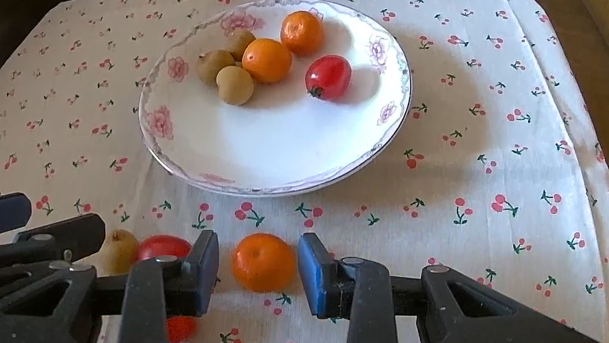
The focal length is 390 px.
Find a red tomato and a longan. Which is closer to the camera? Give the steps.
Red tomato: at (328, 77), depth ≈ 25.8 cm
Longan: at (120, 249), depth ≈ 21.6 cm
Compare the depths: 21.6 < 25.8
Answer: longan
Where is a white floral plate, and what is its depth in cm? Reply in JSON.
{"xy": [269, 153], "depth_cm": 25.8}
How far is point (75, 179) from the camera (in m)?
0.28
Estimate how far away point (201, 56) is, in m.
0.29
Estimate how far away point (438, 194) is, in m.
0.22
